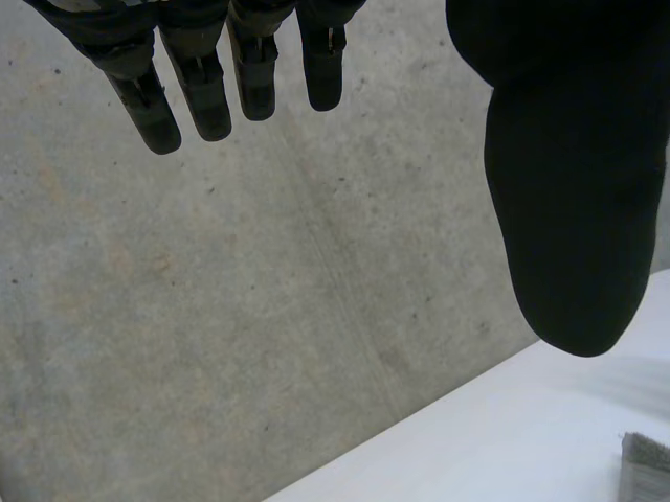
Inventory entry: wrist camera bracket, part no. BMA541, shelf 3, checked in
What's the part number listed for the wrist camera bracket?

Part no. BMA541

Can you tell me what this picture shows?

Black robotic fingers reach in from the top over a grey concrete surface, with a smooth white surface and part of a grey object at the lower right.

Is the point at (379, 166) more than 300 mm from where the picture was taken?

Yes.

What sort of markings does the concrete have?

It is mottled, with small dark specks and faint streaks.

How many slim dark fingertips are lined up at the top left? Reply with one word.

Four

